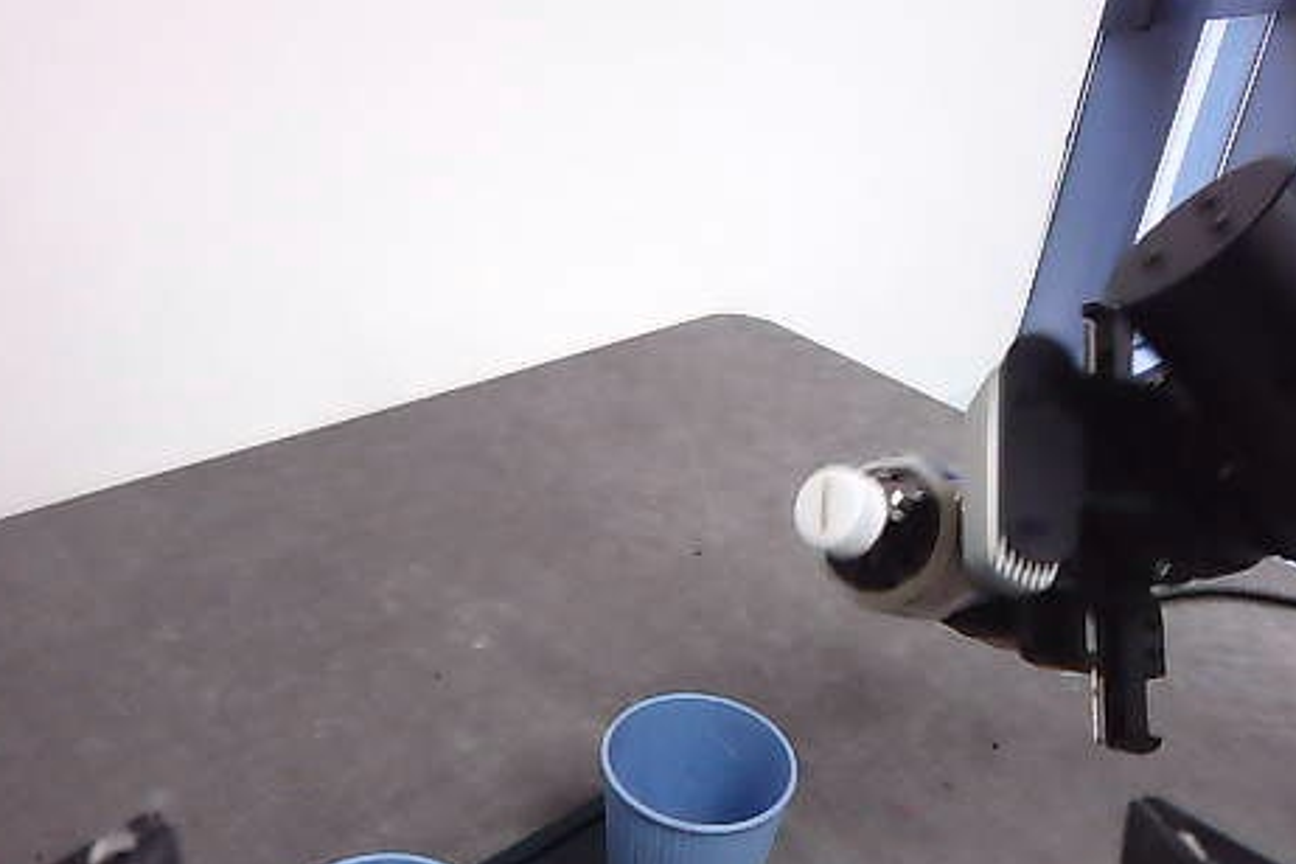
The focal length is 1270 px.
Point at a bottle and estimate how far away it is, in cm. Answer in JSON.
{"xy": [879, 520], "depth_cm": 42.4}
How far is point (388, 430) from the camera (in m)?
0.98
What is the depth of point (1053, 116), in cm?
155.8
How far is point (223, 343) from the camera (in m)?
0.88
